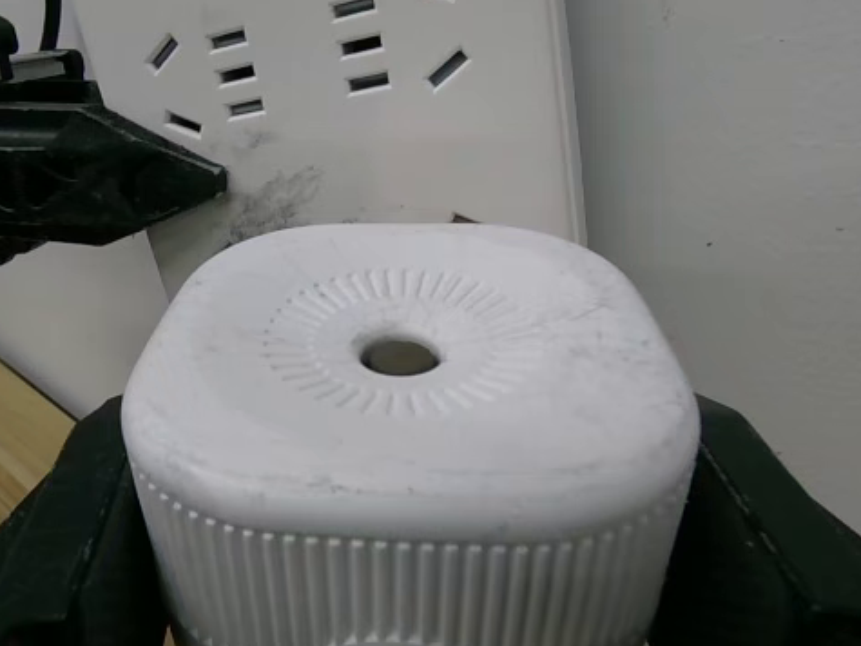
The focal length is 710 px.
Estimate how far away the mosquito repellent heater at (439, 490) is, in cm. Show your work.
Actual span: about 5.0 cm
Opposite edges: (138, 490), (687, 490)
Span in pixels = 687 - 138 = 549 px
Distance = focal length * actual span / span in pixels = 710 * 5.0 / 549 = 6.5 cm
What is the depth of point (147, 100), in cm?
14.2
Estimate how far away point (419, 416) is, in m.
0.07
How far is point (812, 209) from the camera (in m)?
0.12
